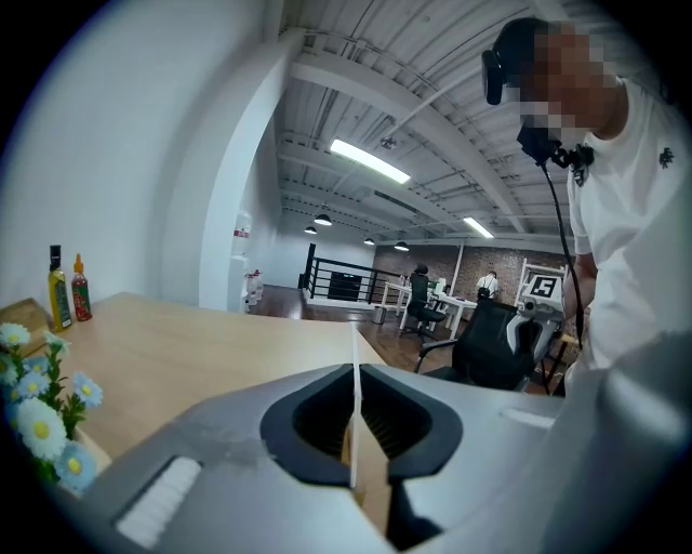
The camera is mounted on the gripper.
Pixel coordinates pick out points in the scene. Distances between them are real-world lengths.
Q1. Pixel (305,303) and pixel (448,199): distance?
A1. They're about 11.8 feet apart.

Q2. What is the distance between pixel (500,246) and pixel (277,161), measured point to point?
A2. Straight line: 17.3 feet.

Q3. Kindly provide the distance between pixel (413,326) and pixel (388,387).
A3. About 10.3 feet.

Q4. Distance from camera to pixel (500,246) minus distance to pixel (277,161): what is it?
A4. About 1.9 feet further away.

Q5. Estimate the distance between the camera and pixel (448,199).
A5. It's roughly 9.4 feet from the lens.

